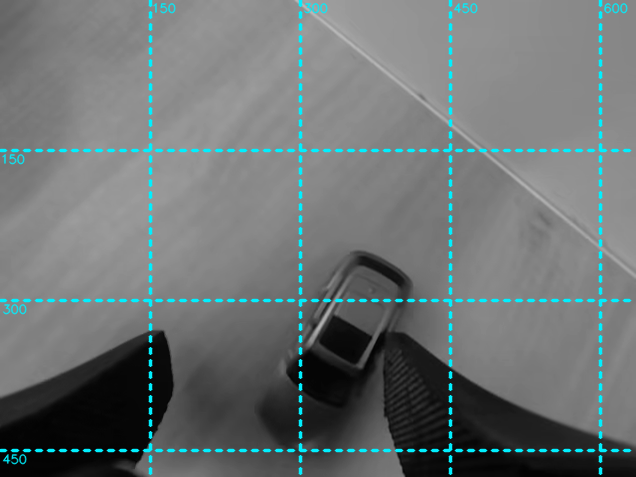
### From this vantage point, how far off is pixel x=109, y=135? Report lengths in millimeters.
roughly 146 millimetres

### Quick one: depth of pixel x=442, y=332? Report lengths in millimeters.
roughly 142 millimetres

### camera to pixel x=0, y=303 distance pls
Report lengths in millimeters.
roughly 128 millimetres

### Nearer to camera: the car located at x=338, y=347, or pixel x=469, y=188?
the car located at x=338, y=347

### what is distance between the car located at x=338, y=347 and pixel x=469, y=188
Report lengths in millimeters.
roughly 87 millimetres

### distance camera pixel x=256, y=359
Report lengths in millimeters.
roughly 133 millimetres

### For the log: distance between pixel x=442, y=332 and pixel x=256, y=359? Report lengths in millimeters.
roughly 68 millimetres

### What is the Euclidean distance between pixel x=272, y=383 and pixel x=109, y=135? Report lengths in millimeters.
roughly 110 millimetres

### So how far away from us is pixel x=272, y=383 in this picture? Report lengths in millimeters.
roughly 122 millimetres

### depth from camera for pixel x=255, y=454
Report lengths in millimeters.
roughly 126 millimetres

